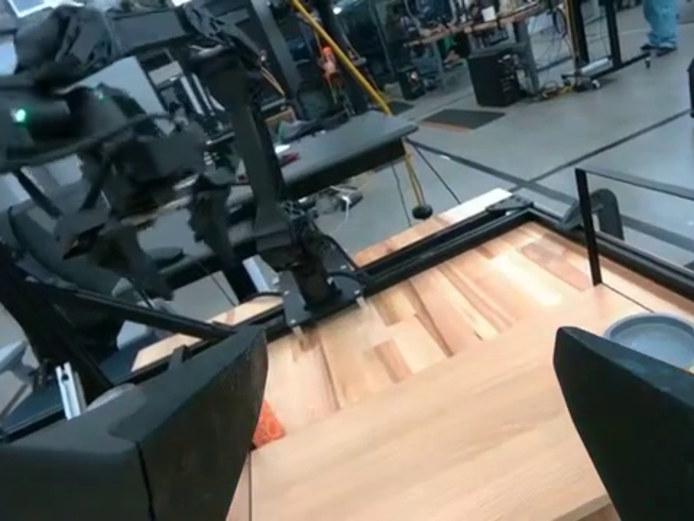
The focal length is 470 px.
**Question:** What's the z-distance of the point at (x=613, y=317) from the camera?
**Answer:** Roughly 43.0 centimeters.

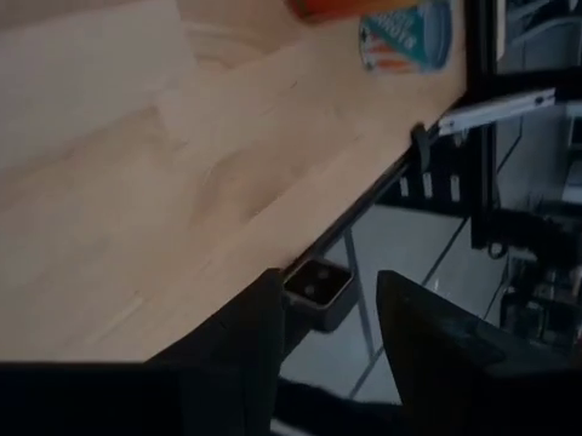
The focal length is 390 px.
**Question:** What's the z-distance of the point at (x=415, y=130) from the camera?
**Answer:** Roughly 43.9 centimeters.

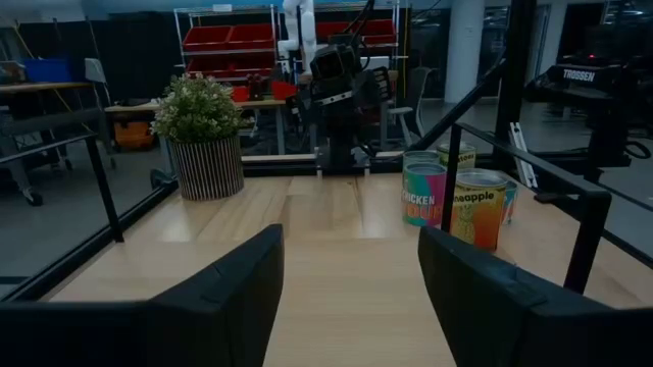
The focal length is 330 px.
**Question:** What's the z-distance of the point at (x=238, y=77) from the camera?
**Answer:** Roughly 310.0 centimeters.

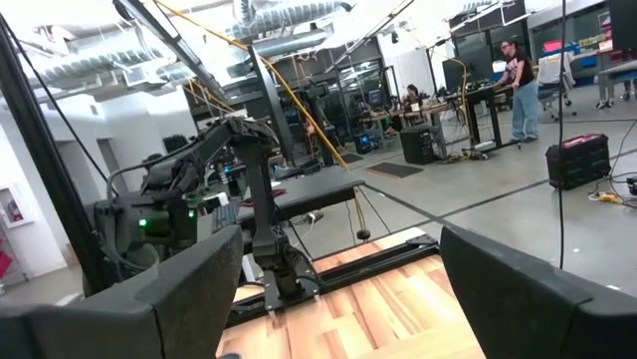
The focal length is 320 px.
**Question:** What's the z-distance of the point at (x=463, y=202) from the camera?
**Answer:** Roughly 319.8 centimeters.

